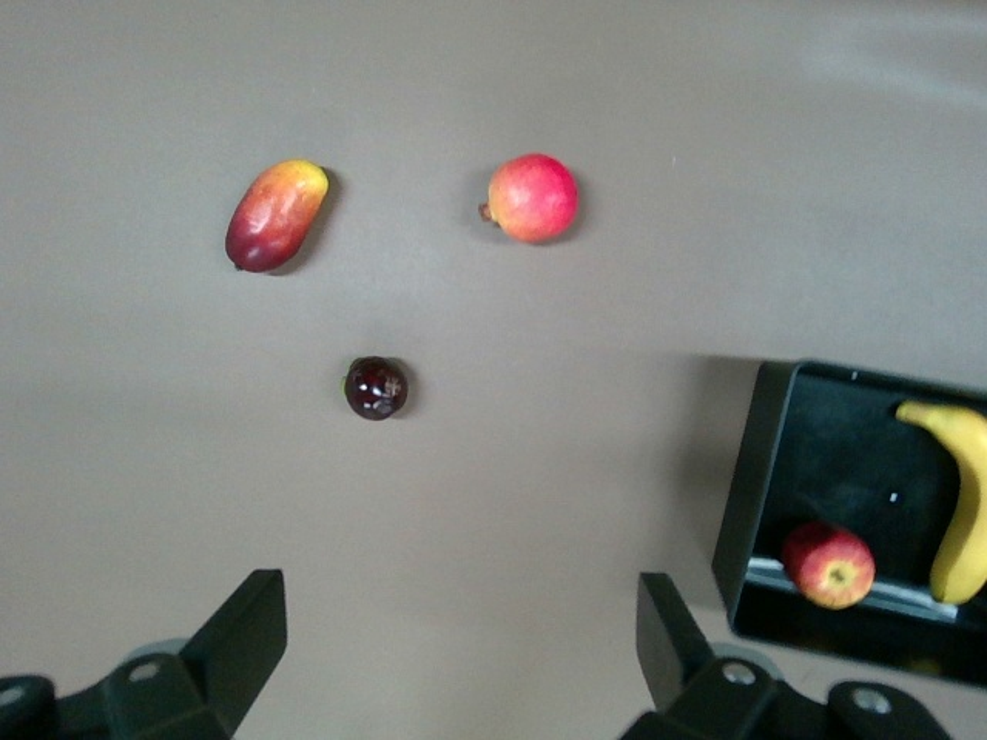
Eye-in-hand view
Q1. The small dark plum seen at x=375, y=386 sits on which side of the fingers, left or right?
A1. Left.

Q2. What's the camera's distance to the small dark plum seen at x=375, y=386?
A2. 55.9 centimetres.

